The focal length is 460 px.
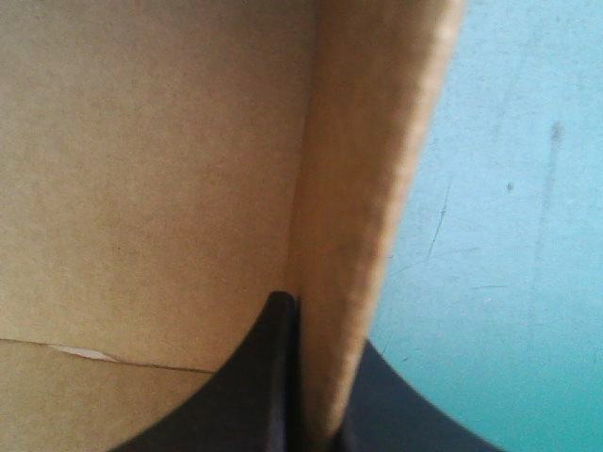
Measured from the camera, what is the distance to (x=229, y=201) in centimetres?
17.8

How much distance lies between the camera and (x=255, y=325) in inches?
3.92

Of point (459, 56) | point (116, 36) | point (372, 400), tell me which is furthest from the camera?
point (459, 56)

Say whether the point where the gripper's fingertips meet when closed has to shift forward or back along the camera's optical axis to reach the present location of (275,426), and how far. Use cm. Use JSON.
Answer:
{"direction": "back", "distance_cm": 5.6}

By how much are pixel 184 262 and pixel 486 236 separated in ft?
0.519

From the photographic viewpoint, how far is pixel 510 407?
0.829 feet

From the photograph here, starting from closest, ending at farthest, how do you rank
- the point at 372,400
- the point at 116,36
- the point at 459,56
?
the point at 372,400 < the point at 116,36 < the point at 459,56

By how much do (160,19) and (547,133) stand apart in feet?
0.654

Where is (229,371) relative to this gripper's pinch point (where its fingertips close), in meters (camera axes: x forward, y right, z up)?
(-0.041, -0.014, 0.003)

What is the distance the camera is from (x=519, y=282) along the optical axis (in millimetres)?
250

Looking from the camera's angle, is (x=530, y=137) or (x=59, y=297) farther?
(x=530, y=137)

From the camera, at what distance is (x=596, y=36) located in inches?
9.65

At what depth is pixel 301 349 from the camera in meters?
0.102

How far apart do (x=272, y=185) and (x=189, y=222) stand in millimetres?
36

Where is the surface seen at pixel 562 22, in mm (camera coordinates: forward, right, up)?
(245, 136, 95)

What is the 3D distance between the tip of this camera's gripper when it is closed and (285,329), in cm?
2.6

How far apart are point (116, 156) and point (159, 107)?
25 mm

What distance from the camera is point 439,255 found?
0.815 ft

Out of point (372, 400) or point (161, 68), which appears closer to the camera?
point (372, 400)

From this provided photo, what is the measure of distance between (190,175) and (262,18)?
0.203 feet

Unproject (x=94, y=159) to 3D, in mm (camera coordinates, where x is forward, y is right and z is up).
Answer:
(174, -76, 17)

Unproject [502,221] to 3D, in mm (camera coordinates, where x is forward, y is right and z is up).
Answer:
(248, 107, -9)

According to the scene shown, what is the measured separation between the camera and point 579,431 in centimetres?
25.4

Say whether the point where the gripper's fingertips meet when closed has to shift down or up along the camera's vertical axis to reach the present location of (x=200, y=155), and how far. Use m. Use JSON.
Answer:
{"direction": "up", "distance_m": 0.050}

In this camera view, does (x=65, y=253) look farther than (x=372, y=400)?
Yes

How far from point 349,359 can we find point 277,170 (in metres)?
0.105

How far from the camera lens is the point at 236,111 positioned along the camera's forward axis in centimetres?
16.8
